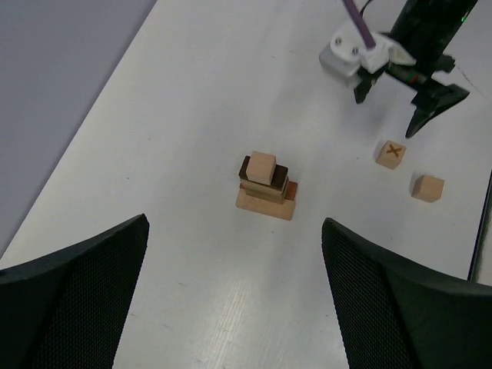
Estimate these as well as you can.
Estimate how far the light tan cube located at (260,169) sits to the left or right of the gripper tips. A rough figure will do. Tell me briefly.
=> Best guess: 22mm right.
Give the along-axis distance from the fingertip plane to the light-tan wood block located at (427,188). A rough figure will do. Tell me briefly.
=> Approximately 198mm.
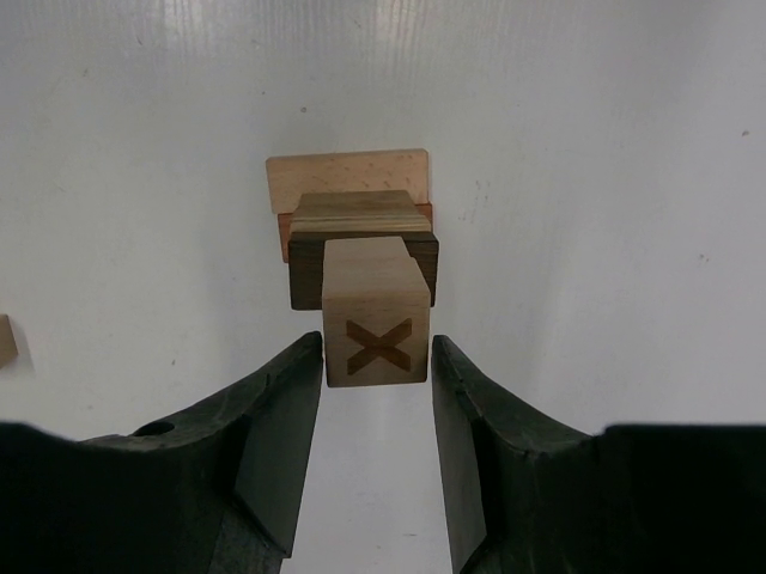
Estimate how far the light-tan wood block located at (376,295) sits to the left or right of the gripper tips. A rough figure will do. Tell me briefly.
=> Best guess: 1mm right.
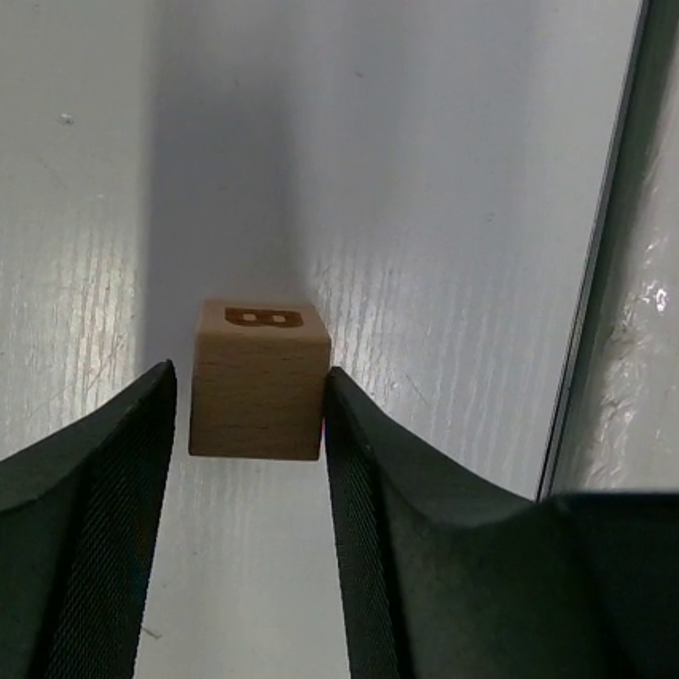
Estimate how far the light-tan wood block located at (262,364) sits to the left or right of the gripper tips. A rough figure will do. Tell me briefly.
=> Best guess: 4mm right.
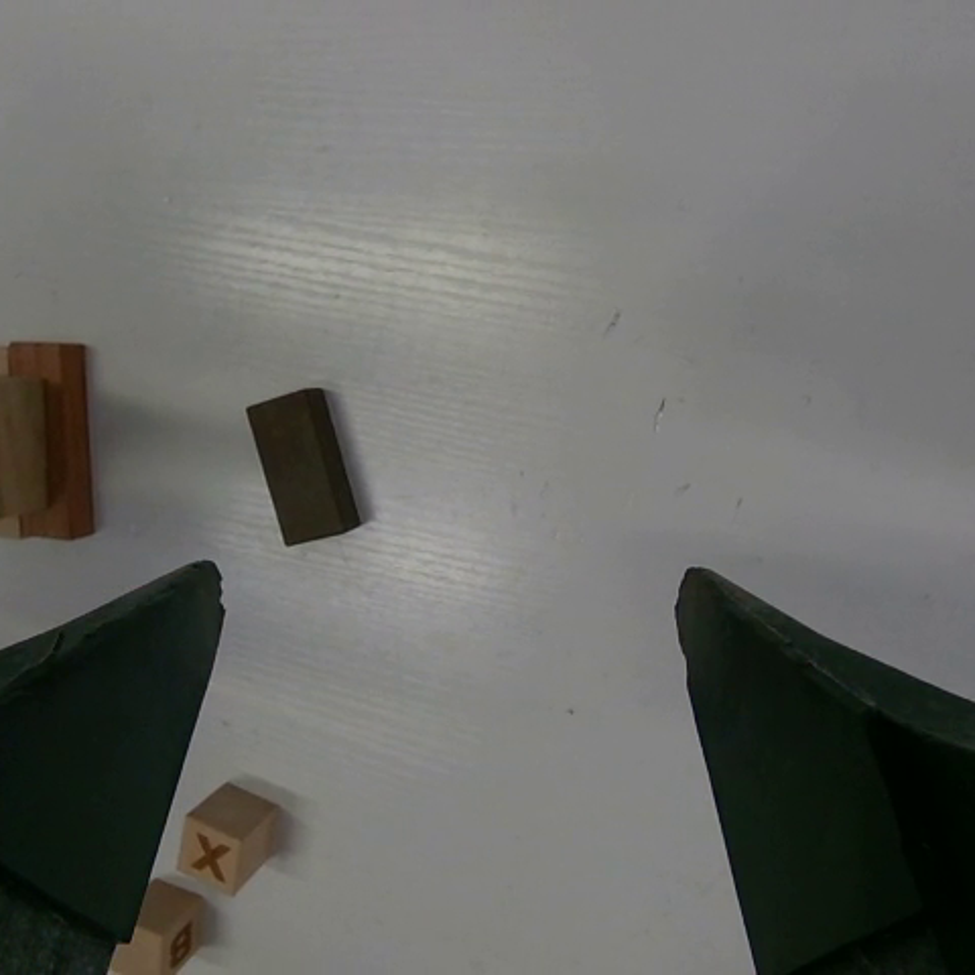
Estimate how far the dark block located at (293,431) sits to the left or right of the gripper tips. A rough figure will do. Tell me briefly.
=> Best guess: 69mm left.
